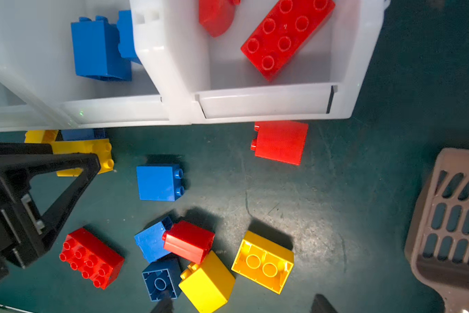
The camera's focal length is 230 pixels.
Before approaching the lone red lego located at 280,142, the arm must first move 39 mm right and 26 mm up.
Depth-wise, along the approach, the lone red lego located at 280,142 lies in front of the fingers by 121 mm.
